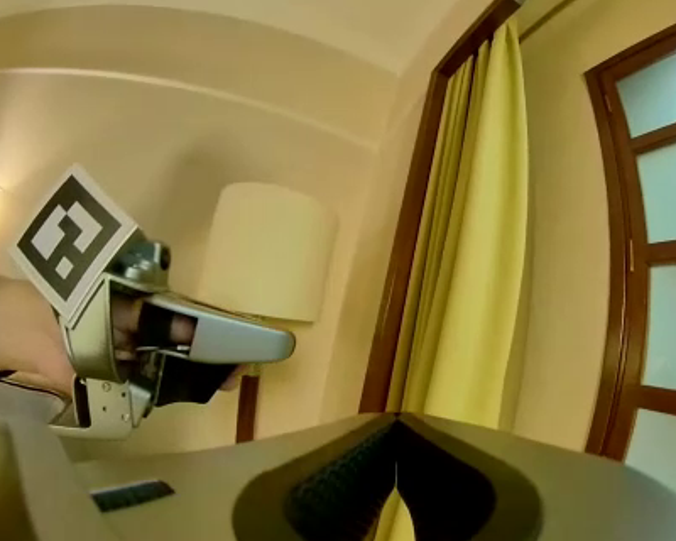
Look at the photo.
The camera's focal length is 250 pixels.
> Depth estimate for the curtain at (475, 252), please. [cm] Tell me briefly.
37.4 cm or so.
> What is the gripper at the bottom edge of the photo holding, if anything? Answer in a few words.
Nothing that can be seen
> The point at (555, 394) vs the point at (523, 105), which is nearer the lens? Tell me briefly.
Looks like the point at (555, 394).
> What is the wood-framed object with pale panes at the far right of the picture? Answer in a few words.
A door with glass-like panes
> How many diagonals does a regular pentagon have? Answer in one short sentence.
A regular pentagon has five diagonals.
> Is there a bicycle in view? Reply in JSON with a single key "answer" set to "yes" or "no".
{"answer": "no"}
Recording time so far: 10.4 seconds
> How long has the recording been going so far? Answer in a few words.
10.4 seconds
